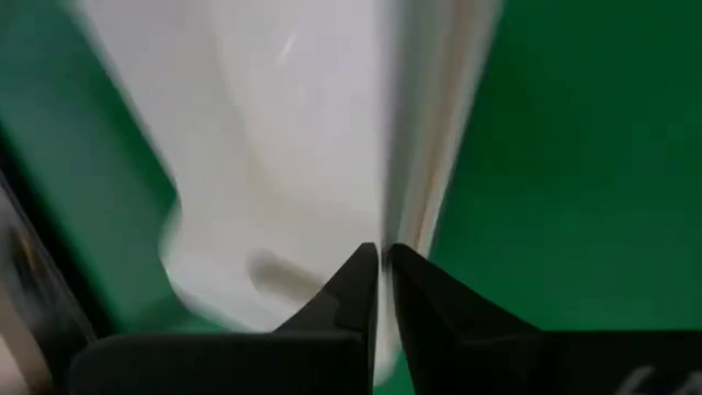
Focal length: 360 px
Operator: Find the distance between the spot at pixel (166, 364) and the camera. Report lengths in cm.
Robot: 3.4 centimeters
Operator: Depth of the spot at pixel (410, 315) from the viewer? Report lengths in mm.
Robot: 86 millimeters
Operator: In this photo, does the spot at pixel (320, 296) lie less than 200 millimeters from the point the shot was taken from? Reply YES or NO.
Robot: YES
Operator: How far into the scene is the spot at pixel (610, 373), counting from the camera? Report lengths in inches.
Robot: 1.4 inches
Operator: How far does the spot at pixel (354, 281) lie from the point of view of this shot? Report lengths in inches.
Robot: 3.1 inches
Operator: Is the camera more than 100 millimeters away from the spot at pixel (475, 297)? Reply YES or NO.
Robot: NO
